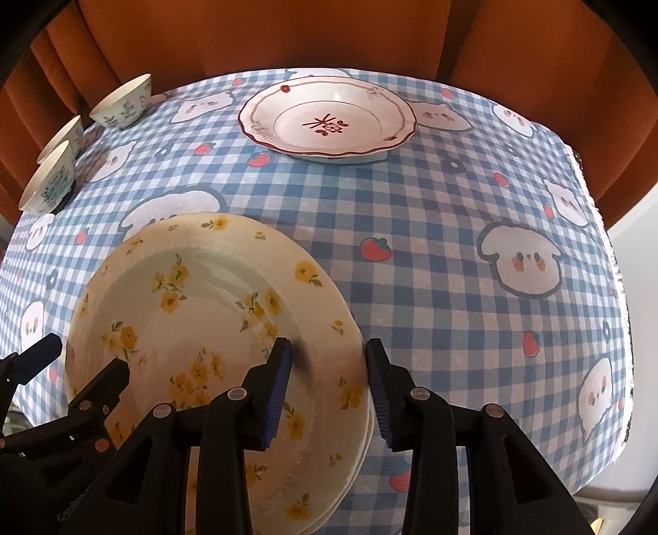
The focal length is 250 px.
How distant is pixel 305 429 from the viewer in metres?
0.103

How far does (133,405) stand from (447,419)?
175mm

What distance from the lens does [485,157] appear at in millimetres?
232

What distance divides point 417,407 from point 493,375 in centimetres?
12.0

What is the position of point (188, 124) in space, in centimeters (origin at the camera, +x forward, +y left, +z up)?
(25.2, 18.3, 21.1)

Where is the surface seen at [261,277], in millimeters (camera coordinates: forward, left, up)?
(125, 33, 2)

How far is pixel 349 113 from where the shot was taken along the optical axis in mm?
239

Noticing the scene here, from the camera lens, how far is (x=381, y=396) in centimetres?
8.3

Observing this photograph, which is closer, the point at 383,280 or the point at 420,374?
the point at 420,374

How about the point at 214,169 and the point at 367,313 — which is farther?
the point at 214,169

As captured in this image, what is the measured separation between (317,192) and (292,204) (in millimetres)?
23

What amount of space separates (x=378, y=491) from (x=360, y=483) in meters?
0.014

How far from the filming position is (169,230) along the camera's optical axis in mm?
135

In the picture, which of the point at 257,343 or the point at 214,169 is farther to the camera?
the point at 214,169

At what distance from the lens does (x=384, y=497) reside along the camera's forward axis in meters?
0.114

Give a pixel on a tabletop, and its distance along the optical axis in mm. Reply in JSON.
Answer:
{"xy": [432, 229], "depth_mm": 187}

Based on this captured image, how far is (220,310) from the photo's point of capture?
14.1cm

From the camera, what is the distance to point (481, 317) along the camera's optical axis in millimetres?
161
